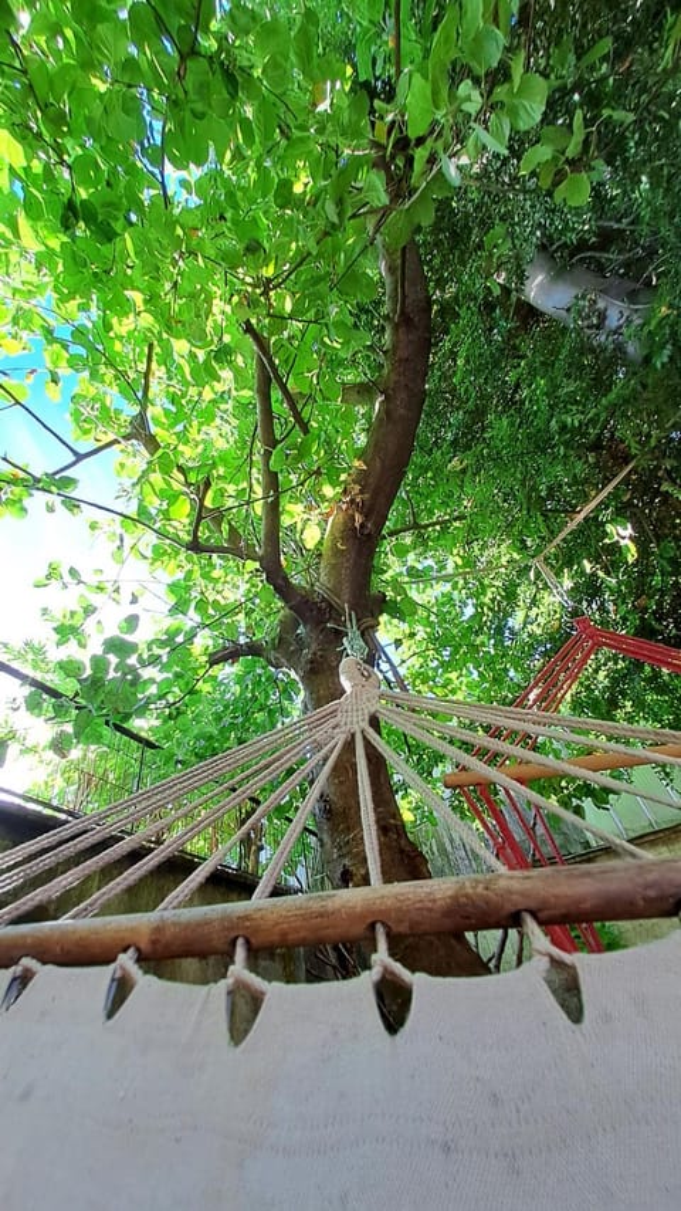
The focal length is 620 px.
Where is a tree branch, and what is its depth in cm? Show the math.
Location: (383, 432)
Edge pixels: (346, 602), (414, 244)
Span in the image = sqrt((414 - 346)^2 + (602 - 244)^2) = 364 px
Actual span: about 145.7 cm
Depth = focal length * actual span / span in the image = 620 * 145.7 / 364 = 248.2 cm
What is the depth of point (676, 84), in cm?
176.4
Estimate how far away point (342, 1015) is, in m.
0.907
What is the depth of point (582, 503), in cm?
291.1
